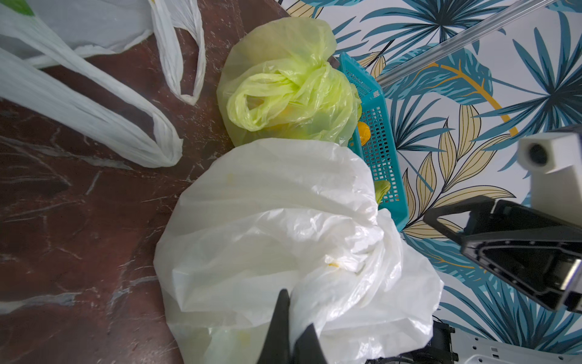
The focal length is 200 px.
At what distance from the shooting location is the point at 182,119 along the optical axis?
0.242m

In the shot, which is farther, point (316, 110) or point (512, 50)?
point (512, 50)

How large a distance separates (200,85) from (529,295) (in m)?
0.391

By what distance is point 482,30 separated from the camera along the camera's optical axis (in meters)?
0.651

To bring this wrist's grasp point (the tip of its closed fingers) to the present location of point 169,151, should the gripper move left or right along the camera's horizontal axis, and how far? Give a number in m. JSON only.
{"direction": "left", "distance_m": 0.117}

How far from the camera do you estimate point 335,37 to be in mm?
611

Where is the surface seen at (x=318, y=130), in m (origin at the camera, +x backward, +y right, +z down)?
(-0.277, 0.038, -0.065)

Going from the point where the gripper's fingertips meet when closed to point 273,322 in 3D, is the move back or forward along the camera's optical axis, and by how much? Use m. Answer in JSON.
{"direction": "back", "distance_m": 0.022}

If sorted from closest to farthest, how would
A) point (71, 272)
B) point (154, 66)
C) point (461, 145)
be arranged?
1. point (71, 272)
2. point (154, 66)
3. point (461, 145)

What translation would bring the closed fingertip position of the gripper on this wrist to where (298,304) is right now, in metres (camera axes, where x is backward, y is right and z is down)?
(0.015, 0.003, -0.005)

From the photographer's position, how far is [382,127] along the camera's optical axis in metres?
0.572

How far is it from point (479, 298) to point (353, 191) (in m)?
0.817

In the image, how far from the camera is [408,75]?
797mm

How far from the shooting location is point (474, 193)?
0.657 metres

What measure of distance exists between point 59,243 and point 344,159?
229 millimetres

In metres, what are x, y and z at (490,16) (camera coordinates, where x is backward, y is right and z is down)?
(-0.632, 0.623, -0.479)

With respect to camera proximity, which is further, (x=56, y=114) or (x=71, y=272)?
(x=71, y=272)

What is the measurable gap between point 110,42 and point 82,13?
0.078 feet

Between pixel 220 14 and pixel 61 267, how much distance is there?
13.85 inches

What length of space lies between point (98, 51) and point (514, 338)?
1.069 m

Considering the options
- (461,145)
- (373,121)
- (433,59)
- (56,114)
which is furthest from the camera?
(433,59)

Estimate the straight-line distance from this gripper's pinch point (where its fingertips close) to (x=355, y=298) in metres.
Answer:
0.034

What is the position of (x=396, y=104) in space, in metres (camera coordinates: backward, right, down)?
(-0.823, 0.430, -0.291)

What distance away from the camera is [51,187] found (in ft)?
0.515

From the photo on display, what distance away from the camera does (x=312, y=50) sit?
0.792 ft

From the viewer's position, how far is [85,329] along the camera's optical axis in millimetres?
157

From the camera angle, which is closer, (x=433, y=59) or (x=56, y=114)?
(x=56, y=114)
